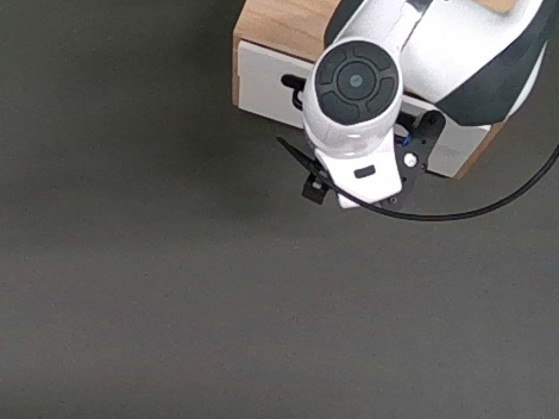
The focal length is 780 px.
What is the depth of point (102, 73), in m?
1.19
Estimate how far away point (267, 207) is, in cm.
110.0
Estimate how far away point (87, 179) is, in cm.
112.4
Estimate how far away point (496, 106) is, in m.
0.66
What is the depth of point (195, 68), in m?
1.18
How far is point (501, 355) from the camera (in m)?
1.01
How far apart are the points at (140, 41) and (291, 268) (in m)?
0.42
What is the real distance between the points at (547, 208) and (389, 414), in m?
0.37
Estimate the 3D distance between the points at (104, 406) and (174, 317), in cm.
14.8
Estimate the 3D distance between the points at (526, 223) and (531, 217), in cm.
1.2
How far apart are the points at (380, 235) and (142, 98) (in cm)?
40.1
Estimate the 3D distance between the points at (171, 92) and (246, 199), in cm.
20.3
